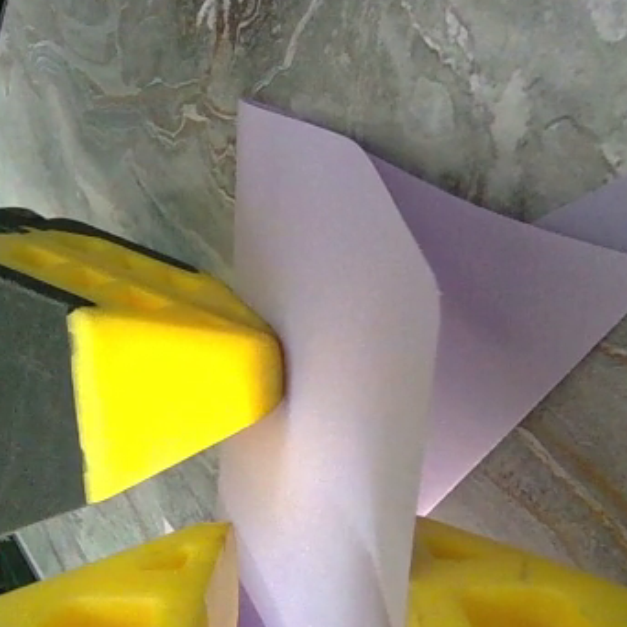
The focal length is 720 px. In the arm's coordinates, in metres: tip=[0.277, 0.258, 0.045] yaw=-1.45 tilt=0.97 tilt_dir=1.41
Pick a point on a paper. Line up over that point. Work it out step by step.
Paper: at (336, 318)
Where the gripper would land: (469, 482)
Gap right in the image ≈ -0.021 m
Gap up in the image ≈ 0.024 m
Image right, in the arm's axes = (cos(yaw), sin(yaw)) = (cos(-1.45), sin(-1.45)) = (0.121, -0.993)
Image up, in the arm's axes = (-sin(yaw), cos(yaw)) = (0.993, 0.121)
Move = gap right × image right + gap up × image up = -0.021 × (0.121, -0.993) + 0.024 × (0.993, 0.121) = (0.021, 0.024) m
New position = tip + move = (0.277, 0.258) + (0.021, 0.024) = (0.298, 0.282) m
Distance to move = √(0.021² + 0.024²) = 0.032 m
Lined up to begin with (within 0.02 m)? 0.032 ≥ 0.02, so no
